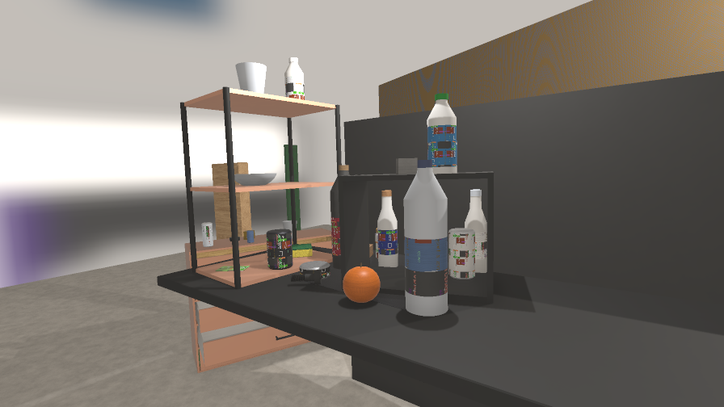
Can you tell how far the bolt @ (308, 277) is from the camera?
0.938 m
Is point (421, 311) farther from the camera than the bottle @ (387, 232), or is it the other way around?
the bottle @ (387, 232)
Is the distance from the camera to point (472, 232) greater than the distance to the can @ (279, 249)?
nope
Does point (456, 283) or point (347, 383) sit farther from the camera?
point (347, 383)
